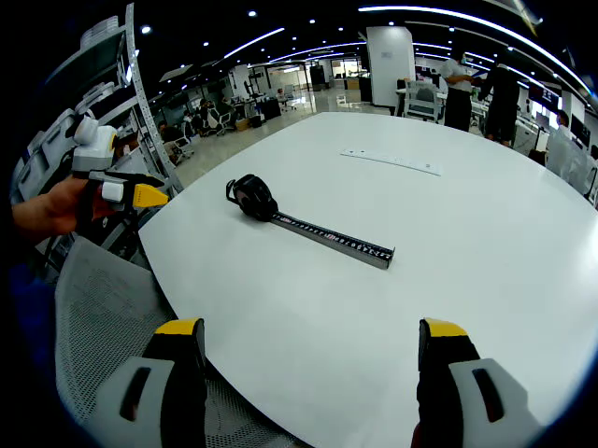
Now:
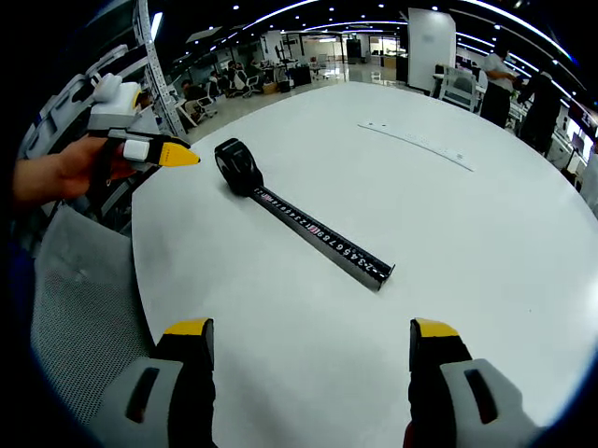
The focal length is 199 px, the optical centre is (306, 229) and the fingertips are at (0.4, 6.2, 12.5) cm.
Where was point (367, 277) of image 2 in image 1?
[377, 260]
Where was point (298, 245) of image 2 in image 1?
[319, 251]
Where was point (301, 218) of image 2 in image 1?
[318, 231]
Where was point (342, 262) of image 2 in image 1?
[356, 255]
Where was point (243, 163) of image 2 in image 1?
[263, 194]
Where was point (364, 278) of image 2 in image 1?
[375, 262]
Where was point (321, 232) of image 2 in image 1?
[337, 238]
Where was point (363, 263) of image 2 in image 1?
[372, 252]
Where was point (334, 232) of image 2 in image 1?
[347, 236]
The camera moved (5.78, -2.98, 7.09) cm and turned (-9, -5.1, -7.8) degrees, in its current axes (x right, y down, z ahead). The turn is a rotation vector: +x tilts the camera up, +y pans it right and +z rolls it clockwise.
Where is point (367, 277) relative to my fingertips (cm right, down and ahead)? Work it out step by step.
Match in image 1: (377, 260)
Lens distortion: small
With the camera's turn undone = (377, 260) rotated by (9, 5.1, 7.8) degrees = (393, 240)
Disparity in y = 240 - 277 = -37 px
Pixels from centre = 240 - 229 = 11 px
Depth = (focal length * move down - pixels from centre * move ahead) / disparity = (199 * (-2.98) - 11 * 7.09) / (-37) = (-593.02 - 77.99) / (-37) = -671.01 / (-37) = 18.1 cm
Right of the camera ~ 5.9 cm
Down from the camera ~ 4.7 cm
From the fingertips = (right, down, depth) - fingertips = (5.9, 4.7, 18.1) - (0.4, 6.2, 12.5) = (5.5, -1.5, 5.6) cm
Between the fingers? no
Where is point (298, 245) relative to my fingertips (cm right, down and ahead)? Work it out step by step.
Match in image 1: (319, 251)
Lens distortion: small
With the camera's turn undone = (319, 251) rotated by (9, 5.1, 7.8) degrees = (336, 223)
Disparity in x = 336 - 298 = 38 px
Pixels from centre = 336 - 306 = 30 px
Depth = (focal length * move right - pixels from centre * move ahead) / disparity = (199 * 5.78 - 30 * 7.09) / 38 = (1150.22 - 212.7) / 38 = 937.52 / 38 = 24.7 cm
Right of the camera = (x - centre x) * depth / focal length = (298 - 306) * 24.7 / 199 = -1.0 cm
Down from the camera = (y - centre y) * depth / focal length = (245 - 229) * 24.7 / 199 = 2.0 cm
From the fingertips = (right, down, depth) - fingertips = (-1.0, 2.0, 24.7) - (0.4, 6.2, 12.5) = (-1.4, -4.2, 12.2) cm
Between the fingers? no
